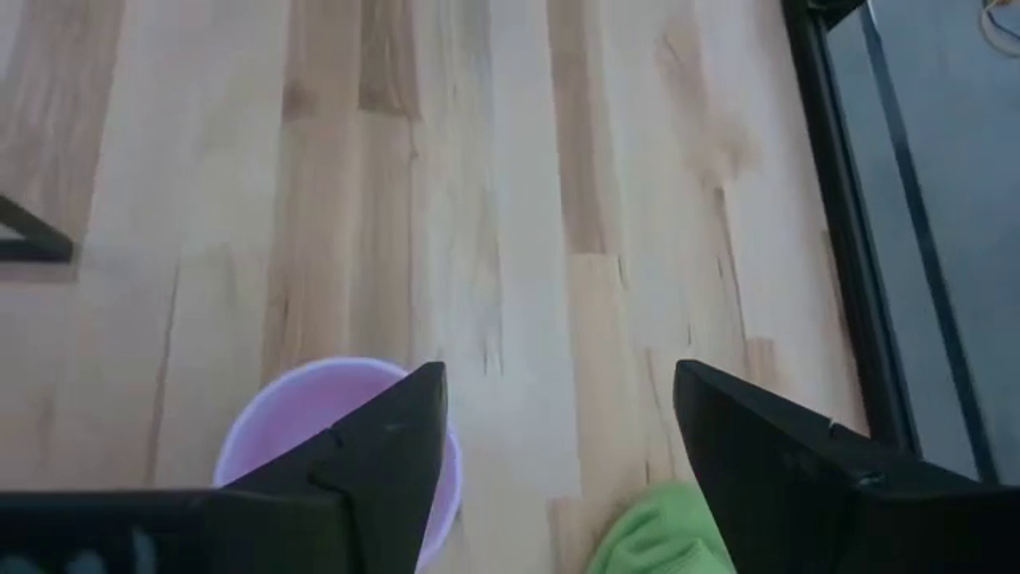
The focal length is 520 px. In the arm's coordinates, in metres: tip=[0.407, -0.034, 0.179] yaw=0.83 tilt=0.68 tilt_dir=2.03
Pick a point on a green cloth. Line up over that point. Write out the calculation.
Green cloth: at (662, 534)
Going straight down, the gripper lands at: (431, 411)
Error right in the picture: about 0.122 m
Error up in the picture: about -0.065 m
Picture right, in the arm's axes = (cos(yaw), sin(yaw)) = (cos(0.83), sin(0.83)) = (0.675, 0.738)
Picture up, in the arm's axes = (-sin(yaw), cos(yaw)) = (-0.738, 0.675)
Move = error right * picture right + error up * picture up = 0.122 * (0.675, 0.738) + (-0.065) * (-0.738, 0.675) = (0.130, 0.046) m
Goal = tip + move = (0.407, -0.034) + (0.130, 0.046) = (0.537, 0.012) m
Length of the move = sqrt(0.130^2 + 0.046^2) = 0.138 m
Lined up to begin with (within 0.02 m)? 0.138 >= 0.02, so no
